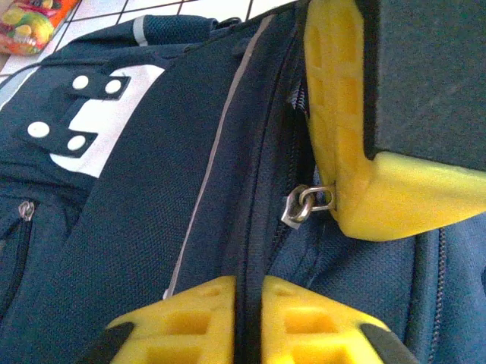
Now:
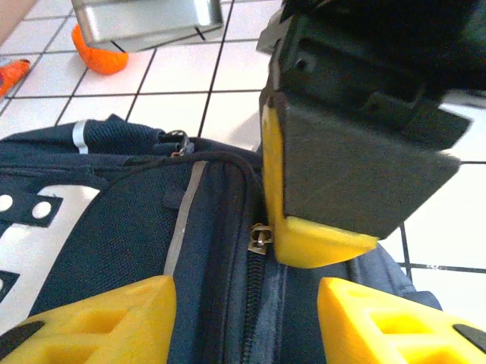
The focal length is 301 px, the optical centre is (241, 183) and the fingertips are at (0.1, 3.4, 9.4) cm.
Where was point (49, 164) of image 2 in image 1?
[116, 53]
